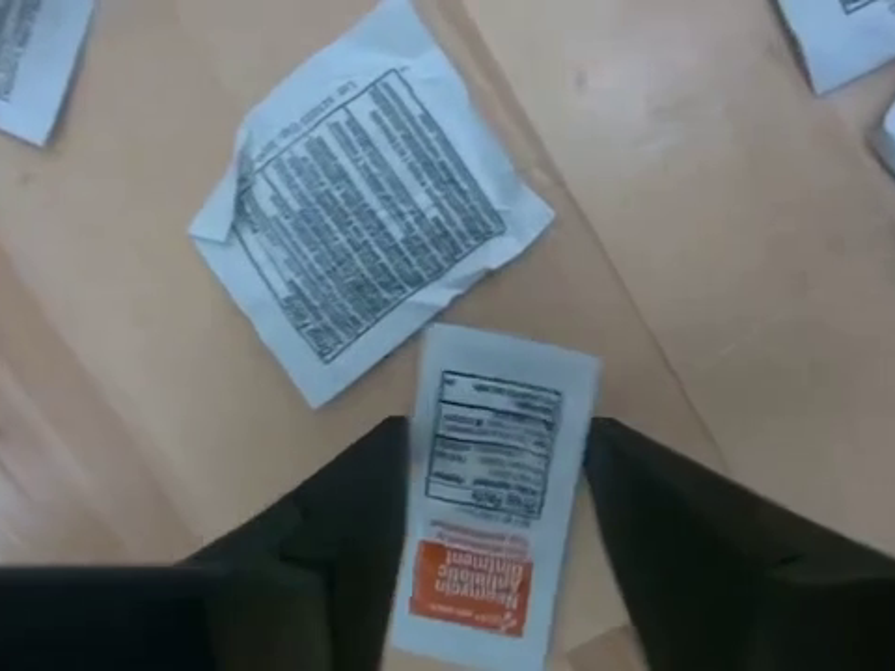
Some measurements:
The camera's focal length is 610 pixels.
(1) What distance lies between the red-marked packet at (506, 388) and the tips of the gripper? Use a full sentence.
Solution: Right now, the red-marked packet at (506, 388) is 0.028 meters from the gripper tips.
